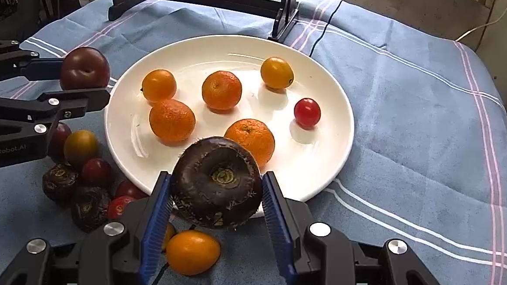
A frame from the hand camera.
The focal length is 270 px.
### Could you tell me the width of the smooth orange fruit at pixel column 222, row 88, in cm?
Looks like 4.2 cm.

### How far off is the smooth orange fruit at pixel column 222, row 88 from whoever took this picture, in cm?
I'd estimate 27.8 cm.

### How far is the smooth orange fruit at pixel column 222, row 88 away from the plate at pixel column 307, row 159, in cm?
Around 11.2 cm.

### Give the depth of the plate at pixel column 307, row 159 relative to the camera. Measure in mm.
About 246 mm.

